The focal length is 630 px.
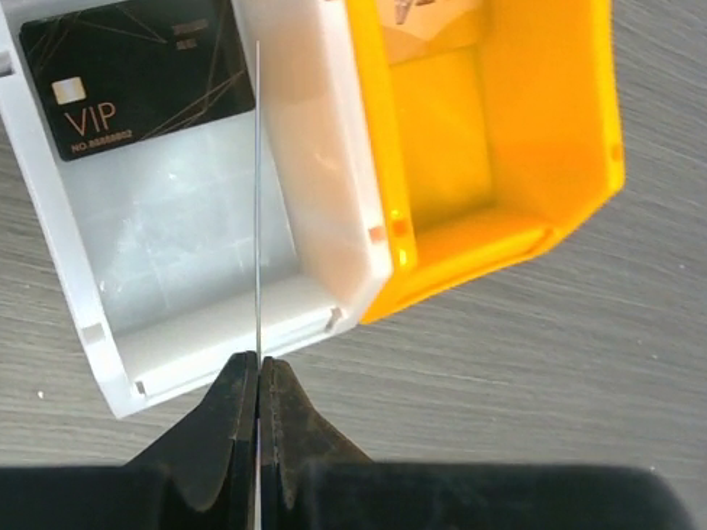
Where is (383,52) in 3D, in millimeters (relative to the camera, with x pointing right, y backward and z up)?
(10, -230, 76)

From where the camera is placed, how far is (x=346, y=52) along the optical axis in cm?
22.6

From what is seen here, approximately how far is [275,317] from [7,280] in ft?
0.390

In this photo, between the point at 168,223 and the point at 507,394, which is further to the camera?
the point at 507,394

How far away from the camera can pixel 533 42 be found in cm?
30.5

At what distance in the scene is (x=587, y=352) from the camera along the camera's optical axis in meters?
0.432

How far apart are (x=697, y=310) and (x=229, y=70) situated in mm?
377

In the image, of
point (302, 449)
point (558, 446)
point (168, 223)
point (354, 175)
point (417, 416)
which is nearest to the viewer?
point (302, 449)

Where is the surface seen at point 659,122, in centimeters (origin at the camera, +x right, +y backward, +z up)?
(18.7, -41.8, 8.8)

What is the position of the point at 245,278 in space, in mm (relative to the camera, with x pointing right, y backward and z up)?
(-54, -306, -7)

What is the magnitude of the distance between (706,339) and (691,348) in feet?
0.048

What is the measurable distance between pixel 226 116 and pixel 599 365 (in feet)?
1.001

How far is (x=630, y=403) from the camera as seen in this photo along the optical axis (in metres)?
0.463

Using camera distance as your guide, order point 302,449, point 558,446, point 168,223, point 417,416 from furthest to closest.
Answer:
1. point 558,446
2. point 417,416
3. point 168,223
4. point 302,449

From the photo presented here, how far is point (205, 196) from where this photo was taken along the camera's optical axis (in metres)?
0.288

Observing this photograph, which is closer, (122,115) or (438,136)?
(122,115)

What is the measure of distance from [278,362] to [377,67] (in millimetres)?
135

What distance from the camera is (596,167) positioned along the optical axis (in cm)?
29.8

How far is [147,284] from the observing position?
28.3cm

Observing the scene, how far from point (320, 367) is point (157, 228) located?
0.118 m

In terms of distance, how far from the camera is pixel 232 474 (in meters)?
0.075

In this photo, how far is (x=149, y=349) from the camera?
0.853 ft
